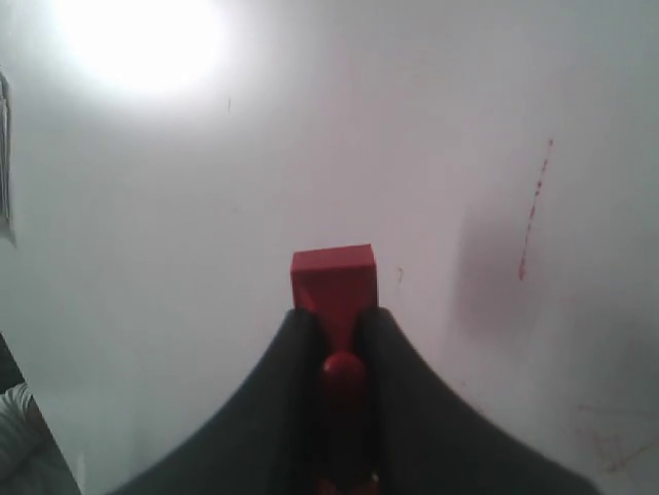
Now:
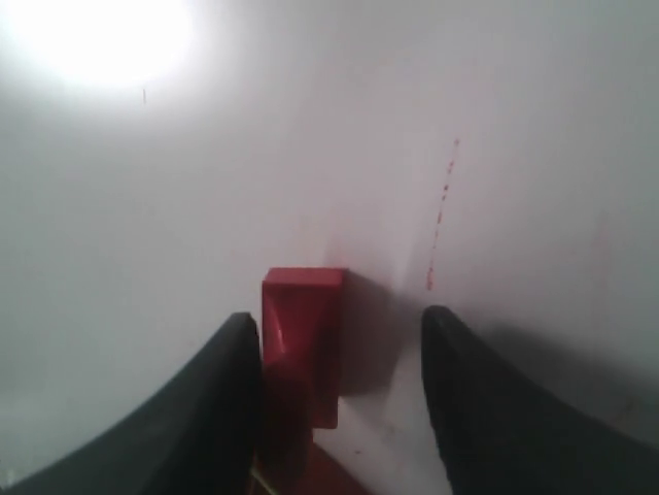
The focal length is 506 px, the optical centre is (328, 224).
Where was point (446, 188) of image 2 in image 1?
[539, 184]
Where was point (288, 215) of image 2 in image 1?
[375, 212]
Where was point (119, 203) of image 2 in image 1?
[201, 204]
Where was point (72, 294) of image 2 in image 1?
[151, 290]
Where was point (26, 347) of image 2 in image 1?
[101, 340]
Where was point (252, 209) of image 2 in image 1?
[338, 208]
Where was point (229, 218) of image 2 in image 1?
[314, 216]
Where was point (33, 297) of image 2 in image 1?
[110, 294]
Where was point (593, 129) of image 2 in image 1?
out of view
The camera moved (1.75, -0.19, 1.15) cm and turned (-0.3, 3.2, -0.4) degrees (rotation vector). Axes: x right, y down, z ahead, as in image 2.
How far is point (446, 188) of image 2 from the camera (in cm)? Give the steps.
Same point in image 1: (539, 184)
Lens distortion: small
With the camera's turn undone = (539, 184) rotated by (0.3, -3.2, 0.4) degrees = (507, 184)
Shift in x = 507 − 446 = 61 px
Pixels from centre = 507 − 328 = 179 px
Depth = (focal length × move right − pixels from centre × move ahead) ÷ shift = (506 × 1.75 − 179 × 1.15) ÷ 61 = (885.5 − 205.85) ÷ 61 = 679.65 ÷ 61 = 11.1 cm
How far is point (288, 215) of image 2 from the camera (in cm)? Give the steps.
Same point in image 1: (375, 212)
Lens distortion: small
With the camera's turn undone = (375, 212) rotated by (0.3, -3.2, 0.4) degrees = (347, 210)
Shift in x = 347 − 288 = 59 px
Pixels from centre = 347 − 328 = 19 px
Depth = (focal length × move right − pixels from centre × move ahead) ÷ shift = (506 × 1.75 − 19 × 1.15) ÷ 59 = (885.5 − 21.85) ÷ 59 = 863.65 ÷ 59 = 14.6 cm
